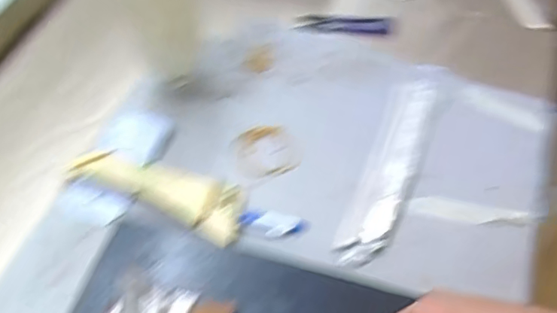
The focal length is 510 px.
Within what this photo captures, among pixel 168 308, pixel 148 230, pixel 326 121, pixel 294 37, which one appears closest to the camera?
pixel 168 308

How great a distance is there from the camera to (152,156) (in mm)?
453

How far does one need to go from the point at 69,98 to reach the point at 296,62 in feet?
0.721

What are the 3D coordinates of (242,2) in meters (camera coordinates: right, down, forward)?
(-0.041, -0.177, 0.589)

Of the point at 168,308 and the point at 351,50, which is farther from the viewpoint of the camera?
the point at 351,50

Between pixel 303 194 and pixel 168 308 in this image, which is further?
pixel 303 194

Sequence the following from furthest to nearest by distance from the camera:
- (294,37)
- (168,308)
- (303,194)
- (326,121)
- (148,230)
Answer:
1. (294,37)
2. (326,121)
3. (303,194)
4. (148,230)
5. (168,308)

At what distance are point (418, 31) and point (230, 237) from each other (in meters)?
0.316

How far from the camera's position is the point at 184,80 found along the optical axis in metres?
0.487

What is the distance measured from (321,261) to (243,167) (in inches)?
4.41

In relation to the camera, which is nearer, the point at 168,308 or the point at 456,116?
the point at 168,308

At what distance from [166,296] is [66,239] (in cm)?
10.8

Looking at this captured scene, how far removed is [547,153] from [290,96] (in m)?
0.248

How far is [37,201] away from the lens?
43.7cm

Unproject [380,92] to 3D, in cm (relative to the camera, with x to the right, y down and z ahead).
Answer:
(10.1, -6.3, 50.9)

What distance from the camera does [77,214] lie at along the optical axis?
1.394 ft

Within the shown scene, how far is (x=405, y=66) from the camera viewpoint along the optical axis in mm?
525

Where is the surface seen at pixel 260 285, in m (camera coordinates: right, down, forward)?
(-0.013, 0.096, 0.382)

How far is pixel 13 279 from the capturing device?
40.2 centimetres

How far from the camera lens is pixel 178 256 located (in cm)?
38.8

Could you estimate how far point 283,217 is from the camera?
0.429 meters

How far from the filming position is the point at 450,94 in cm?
50.2
